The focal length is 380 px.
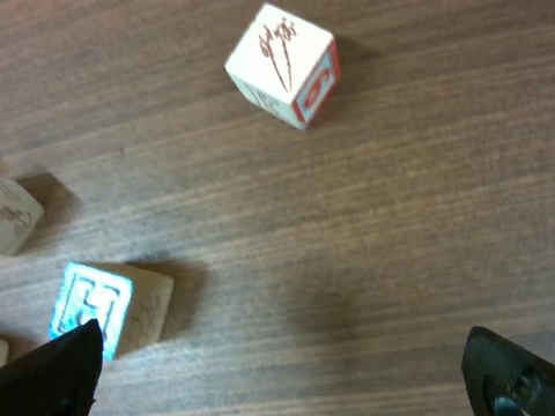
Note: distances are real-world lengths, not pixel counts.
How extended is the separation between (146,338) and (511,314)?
140 millimetres

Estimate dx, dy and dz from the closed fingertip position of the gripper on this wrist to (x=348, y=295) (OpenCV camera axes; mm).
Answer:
(27, 0, 53)

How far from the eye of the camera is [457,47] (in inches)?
6.04

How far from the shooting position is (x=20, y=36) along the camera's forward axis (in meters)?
0.211

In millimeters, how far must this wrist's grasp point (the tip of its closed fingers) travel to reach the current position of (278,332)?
60

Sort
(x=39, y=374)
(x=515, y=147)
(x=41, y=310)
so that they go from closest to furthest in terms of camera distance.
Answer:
(x=39, y=374)
(x=515, y=147)
(x=41, y=310)

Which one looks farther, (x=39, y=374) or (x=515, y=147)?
(x=515, y=147)

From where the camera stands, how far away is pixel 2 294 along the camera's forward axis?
18.7 centimetres

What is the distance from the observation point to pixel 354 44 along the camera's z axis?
0.539 ft

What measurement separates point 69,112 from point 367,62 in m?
0.151

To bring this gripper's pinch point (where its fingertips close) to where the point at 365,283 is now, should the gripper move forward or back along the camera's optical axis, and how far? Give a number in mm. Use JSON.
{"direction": "forward", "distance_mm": 52}

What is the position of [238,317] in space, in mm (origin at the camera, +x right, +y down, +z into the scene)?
(-16, 46, 157)

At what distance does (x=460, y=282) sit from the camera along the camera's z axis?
0.139m

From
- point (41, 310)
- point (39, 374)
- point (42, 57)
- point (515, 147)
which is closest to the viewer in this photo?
point (39, 374)

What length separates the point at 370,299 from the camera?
0.146 meters

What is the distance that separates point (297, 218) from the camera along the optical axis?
0.518 ft

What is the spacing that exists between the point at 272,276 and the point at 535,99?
0.412ft

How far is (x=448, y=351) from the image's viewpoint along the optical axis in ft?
0.449

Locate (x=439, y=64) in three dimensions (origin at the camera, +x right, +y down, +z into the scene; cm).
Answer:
(6.8, -6.0, 15.4)

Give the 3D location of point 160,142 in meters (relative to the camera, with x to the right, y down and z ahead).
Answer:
(-0.056, -0.031, 0.179)

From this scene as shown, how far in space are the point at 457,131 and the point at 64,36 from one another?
20.5 cm

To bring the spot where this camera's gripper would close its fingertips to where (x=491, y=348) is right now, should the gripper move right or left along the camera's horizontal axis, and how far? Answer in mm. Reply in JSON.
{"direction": "right", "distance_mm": 47}

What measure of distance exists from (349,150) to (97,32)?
0.149 m

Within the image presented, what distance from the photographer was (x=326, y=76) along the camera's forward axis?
0.490 ft

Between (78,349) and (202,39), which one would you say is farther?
(202,39)

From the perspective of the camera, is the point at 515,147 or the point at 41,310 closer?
the point at 515,147
